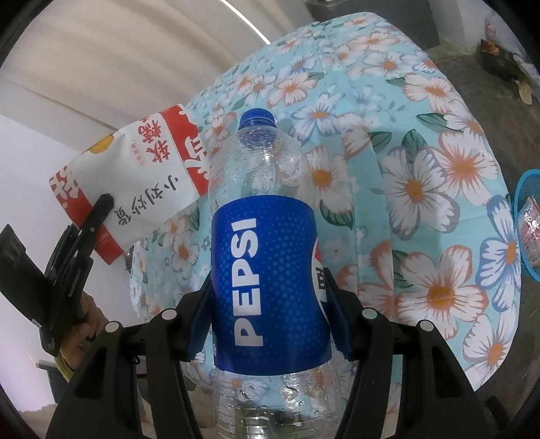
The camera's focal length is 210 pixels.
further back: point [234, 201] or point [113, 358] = Point [234, 201].
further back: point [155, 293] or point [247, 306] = Point [155, 293].
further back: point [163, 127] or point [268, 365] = Point [163, 127].
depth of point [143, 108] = 102 cm.
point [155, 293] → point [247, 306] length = 29 cm.
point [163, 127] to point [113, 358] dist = 22 cm.
